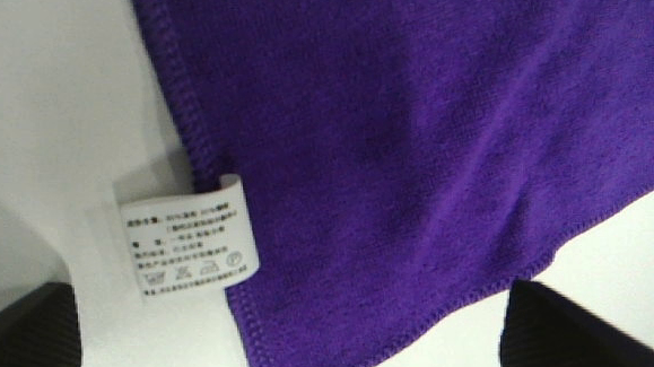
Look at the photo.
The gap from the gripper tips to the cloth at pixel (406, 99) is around 7 cm.
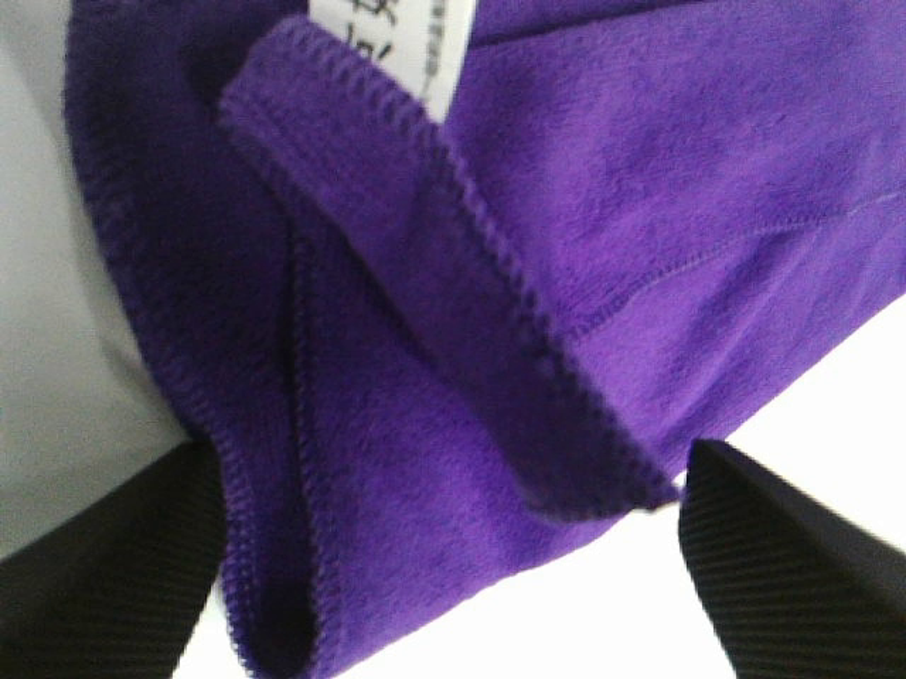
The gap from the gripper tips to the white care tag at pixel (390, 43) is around 8 cm.
